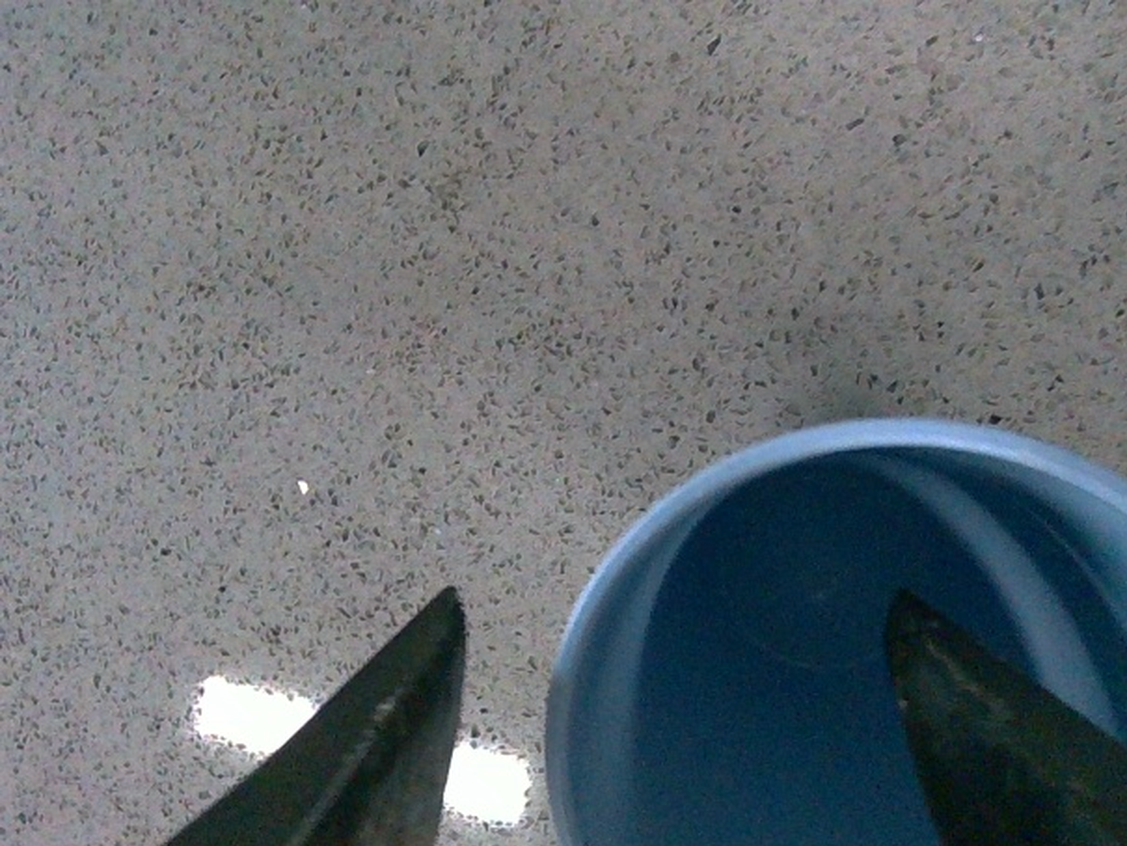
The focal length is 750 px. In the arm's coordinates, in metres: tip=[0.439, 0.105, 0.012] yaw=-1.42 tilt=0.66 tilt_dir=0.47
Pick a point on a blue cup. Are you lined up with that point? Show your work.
Blue cup: at (842, 526)
Spot straight below the gripper: (660, 614)
Error right in the image ≈ 0.032 m
Error up in the image ≈ 0.012 m
Image right, in the arm's axes = (cos(yaw), sin(yaw)) = (cos(-1.42), sin(-1.42)) = (0.150, -0.989)
Image up, in the arm's axes = (-sin(yaw), cos(yaw)) = (0.989, 0.150)
Move = error right × image right + error up × image up = 0.032 × (0.150, -0.989) + 0.012 × (0.989, 0.150) = (0.017, -0.030) m
Target = tip + move = (0.439, 0.105) + (0.017, -0.030) = (0.456, 0.075) m
Length of the move = √(0.017² + (-0.030)²) = 0.034 m
Lined up (within 0.02 m)? 0.034 ≥ 0.02, so no
